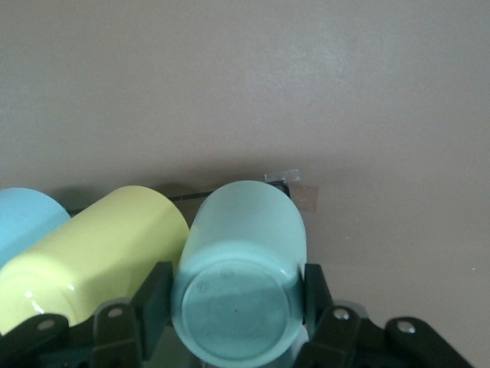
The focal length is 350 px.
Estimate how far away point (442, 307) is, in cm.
32.0
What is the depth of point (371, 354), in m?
0.102
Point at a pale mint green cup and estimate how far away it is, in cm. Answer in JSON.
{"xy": [244, 251], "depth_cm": 13.4}
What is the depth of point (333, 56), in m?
0.297
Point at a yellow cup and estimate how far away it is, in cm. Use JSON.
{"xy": [91, 251], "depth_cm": 16.5}
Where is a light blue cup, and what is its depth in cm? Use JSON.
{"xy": [11, 234], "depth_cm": 19.3}
